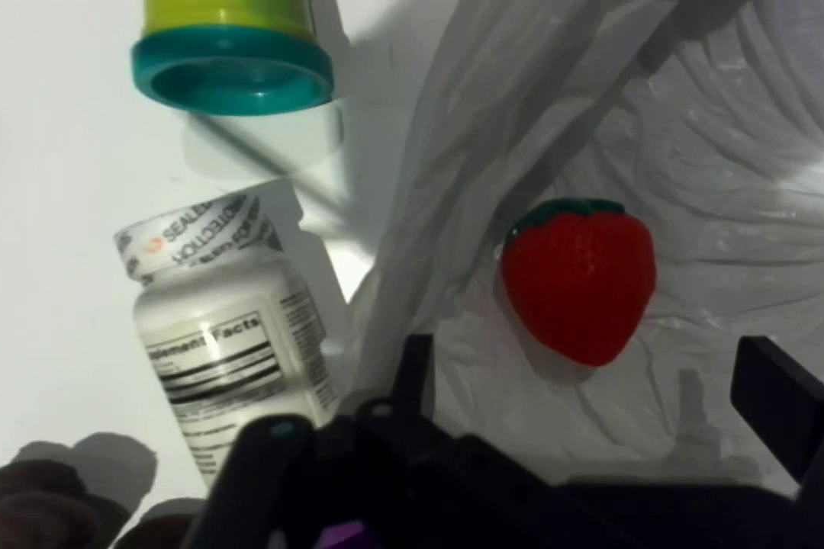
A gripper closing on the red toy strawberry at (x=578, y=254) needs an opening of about five centimetres.
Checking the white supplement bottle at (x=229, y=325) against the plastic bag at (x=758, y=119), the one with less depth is the white supplement bottle.
